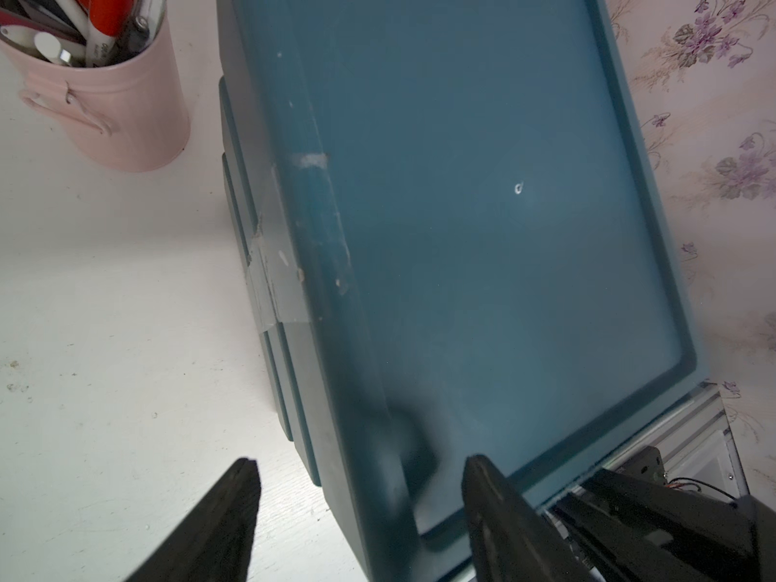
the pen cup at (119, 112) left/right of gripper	Left
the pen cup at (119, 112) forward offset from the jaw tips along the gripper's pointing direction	0.171 m
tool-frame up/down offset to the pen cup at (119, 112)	0.088 m up
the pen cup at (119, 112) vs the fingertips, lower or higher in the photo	Higher
